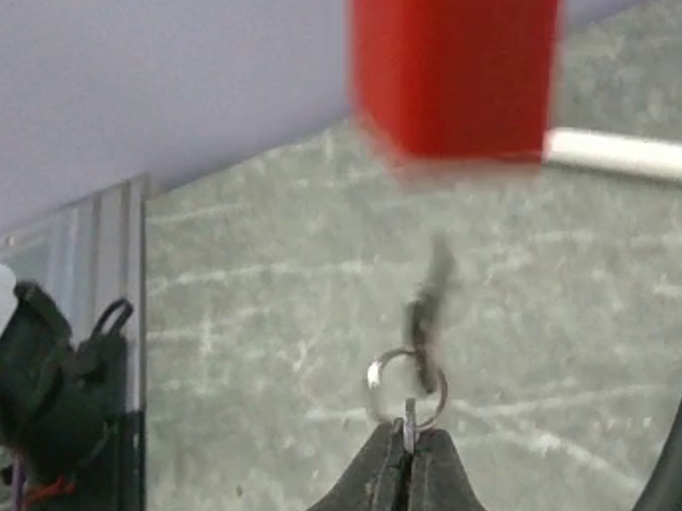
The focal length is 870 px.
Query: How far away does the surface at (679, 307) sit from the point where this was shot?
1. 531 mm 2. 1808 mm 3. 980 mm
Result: 1
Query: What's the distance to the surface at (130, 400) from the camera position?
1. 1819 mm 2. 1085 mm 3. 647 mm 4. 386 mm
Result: 3
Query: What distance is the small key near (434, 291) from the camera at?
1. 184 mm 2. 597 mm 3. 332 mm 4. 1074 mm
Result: 2
